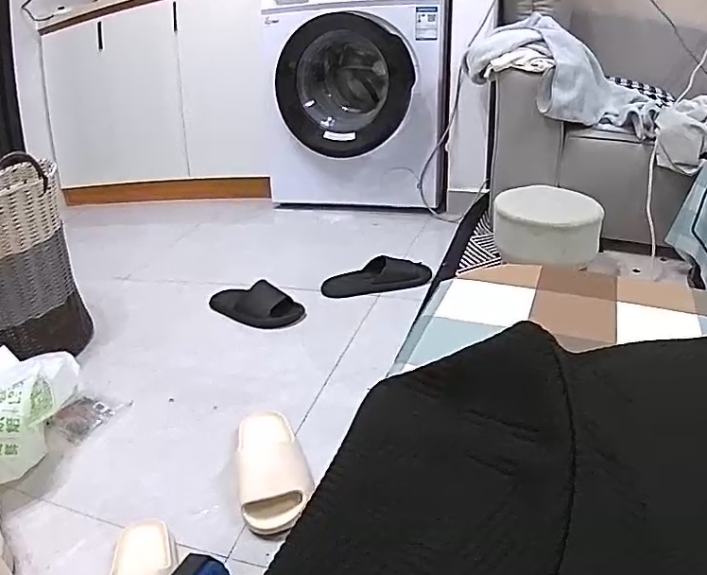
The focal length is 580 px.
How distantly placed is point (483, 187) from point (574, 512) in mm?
1991

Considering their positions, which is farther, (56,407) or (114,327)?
(114,327)

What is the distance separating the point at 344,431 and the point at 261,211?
1.462 m

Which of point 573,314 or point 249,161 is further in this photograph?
point 249,161

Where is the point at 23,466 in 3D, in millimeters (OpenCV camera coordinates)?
(-757, 350, 1133)

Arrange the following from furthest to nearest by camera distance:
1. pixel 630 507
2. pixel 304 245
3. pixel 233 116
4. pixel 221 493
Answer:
pixel 233 116
pixel 304 245
pixel 221 493
pixel 630 507

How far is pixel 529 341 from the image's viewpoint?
39.5 centimetres

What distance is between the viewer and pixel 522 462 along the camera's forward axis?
331 mm

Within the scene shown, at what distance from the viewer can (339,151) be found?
2244 mm

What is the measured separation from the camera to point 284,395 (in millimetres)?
1347

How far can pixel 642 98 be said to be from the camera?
1774 mm

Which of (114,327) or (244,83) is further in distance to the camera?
(244,83)

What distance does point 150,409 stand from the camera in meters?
1.353

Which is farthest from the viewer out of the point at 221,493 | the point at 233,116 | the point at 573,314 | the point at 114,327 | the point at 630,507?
the point at 233,116

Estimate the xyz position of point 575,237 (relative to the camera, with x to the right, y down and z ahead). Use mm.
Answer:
(617, -155, 1592)

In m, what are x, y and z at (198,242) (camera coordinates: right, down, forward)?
(-0.606, -0.188, 2.251)

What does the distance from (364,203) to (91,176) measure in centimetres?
156.7

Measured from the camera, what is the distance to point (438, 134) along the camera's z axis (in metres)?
2.192

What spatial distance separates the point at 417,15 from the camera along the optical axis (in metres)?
2.023

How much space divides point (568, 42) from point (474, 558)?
1857 mm

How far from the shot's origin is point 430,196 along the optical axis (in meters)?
2.295

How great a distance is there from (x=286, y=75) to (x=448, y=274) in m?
1.089

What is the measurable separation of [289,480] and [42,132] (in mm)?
2741
